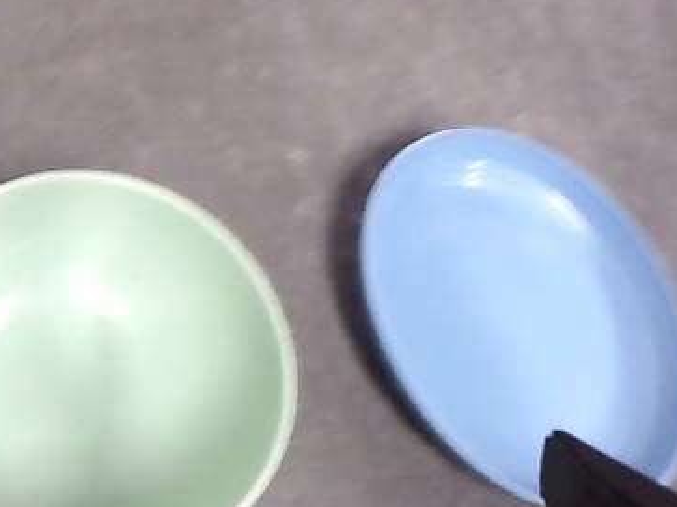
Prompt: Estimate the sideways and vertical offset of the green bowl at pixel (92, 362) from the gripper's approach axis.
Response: Left 5.6 cm, then down 8.4 cm.

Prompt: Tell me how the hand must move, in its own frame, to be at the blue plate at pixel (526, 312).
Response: Right 15.1 cm, then down 11.0 cm, then forward 29.7 cm.

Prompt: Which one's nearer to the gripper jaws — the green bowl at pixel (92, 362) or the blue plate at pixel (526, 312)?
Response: The green bowl.

